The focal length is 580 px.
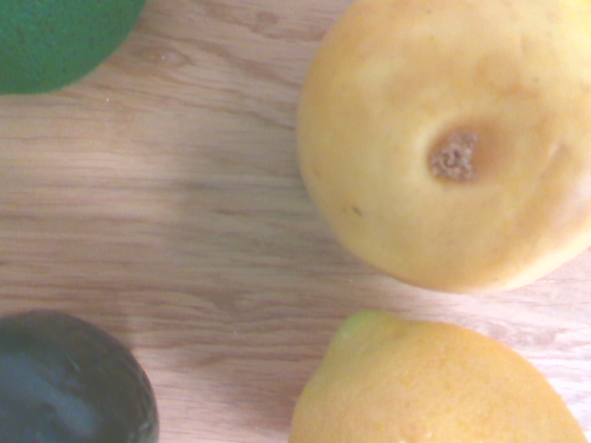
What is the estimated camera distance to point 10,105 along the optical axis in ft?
0.553

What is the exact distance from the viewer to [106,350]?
0.140 meters

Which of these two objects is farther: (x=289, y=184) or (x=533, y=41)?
(x=289, y=184)

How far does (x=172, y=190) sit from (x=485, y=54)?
3.94 inches

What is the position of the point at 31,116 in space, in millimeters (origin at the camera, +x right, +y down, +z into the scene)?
(-76, -30, 169)

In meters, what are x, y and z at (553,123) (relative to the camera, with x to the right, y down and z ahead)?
(0.045, -0.017, 0.101)

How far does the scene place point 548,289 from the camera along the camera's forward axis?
17.5cm

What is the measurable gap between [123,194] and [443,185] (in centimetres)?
10.0

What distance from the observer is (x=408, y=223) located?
0.112 meters

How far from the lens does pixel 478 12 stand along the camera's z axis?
10.2 cm

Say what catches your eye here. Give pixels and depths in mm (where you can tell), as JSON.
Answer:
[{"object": "lemon", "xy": [436, 393]}, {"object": "round yellow-orange fruit", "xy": [445, 145], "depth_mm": 106}]

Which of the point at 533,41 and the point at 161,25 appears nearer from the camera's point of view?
the point at 533,41

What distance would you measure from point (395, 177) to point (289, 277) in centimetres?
7.1

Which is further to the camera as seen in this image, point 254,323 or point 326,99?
point 254,323

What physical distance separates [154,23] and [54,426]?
11.2cm

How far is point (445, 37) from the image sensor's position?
4.04 inches

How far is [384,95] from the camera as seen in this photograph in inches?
4.18

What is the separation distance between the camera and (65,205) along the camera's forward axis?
0.556ft
